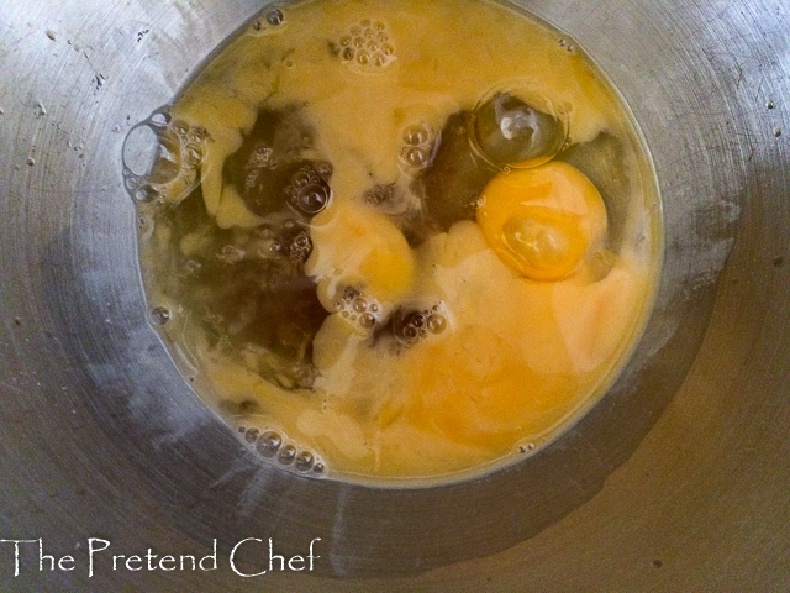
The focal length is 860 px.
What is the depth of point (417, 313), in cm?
27.1
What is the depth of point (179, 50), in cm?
27.1
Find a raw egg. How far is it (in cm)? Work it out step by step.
Location: (543, 220)
Opposite edges: (478, 213), (605, 226)
Size in pixels = sqrt((605 - 478)^2 + (226 - 213)^2) = 128 px
Actual size: about 4.0 cm
Depth = focal length * actual size / size in pixels = 860 * 4.0 / 128 = 26.9 cm
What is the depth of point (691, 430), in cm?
26.6
